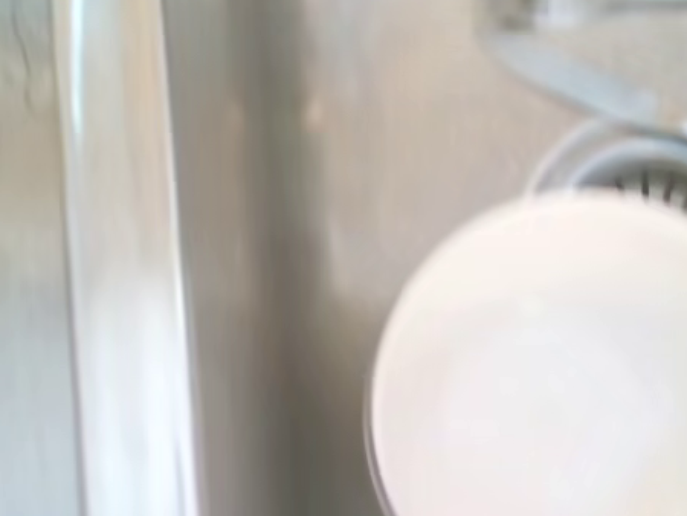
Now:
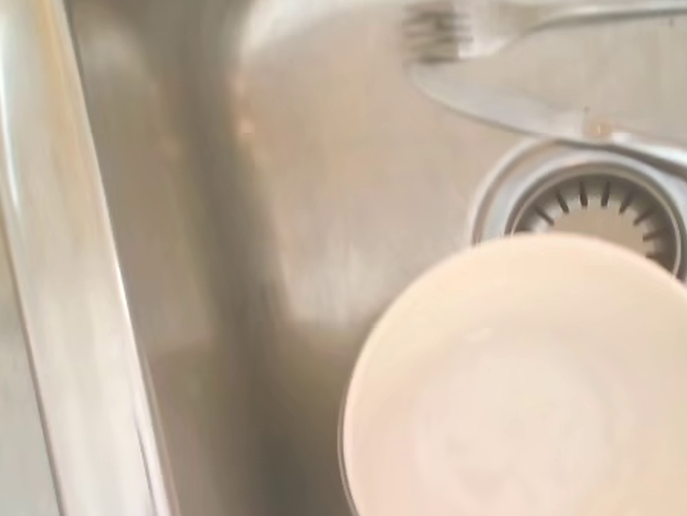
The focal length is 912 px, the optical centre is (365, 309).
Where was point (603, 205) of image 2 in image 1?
[666, 198]
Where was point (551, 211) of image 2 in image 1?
hidden
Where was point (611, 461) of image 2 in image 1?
[653, 448]
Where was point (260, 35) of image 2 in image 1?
out of view
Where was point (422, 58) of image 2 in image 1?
[497, 21]
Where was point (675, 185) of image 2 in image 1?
out of view
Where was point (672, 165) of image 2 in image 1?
out of view
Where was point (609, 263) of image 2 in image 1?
[677, 236]
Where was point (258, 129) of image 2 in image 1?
[319, 77]
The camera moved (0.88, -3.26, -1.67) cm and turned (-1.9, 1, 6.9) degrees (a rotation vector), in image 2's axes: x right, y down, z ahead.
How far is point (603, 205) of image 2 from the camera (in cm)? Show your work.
Same point in image 1: (666, 198)
Lens distortion: small
With the camera's turn undone = (666, 198) rotated by (1.9, -1, -6.9) degrees = (633, 133)
Parallax in y = 133 − 205 = -72 px
Pixels from centre = 133 − 309 = -176 px
Depth = (focal length × move down − pixels from centre × move ahead) / parallax = (912 × (-3.26) − (-176) × (-1.67)) / (-72) = (-2973.12 − 293.92) / (-72) = -3267.04 / (-72) = 45.4 cm
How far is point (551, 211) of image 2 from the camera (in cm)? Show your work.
Same point in image 1: hidden, so can't triangulate
Depth ≈ 45.0 cm
